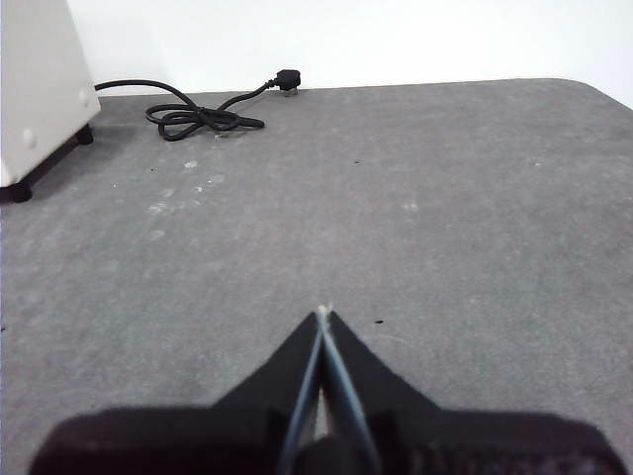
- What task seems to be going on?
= no clear task; the gripper is over a mostly empty table
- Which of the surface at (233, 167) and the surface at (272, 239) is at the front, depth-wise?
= surface at (272, 239)
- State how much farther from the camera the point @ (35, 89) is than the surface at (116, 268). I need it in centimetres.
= 9.5
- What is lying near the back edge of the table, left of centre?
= a coiled power cord with a plug
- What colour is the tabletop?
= The tabletop is grey.
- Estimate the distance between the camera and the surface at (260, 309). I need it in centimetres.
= 30.1
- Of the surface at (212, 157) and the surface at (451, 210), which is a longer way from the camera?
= surface at (212, 157)
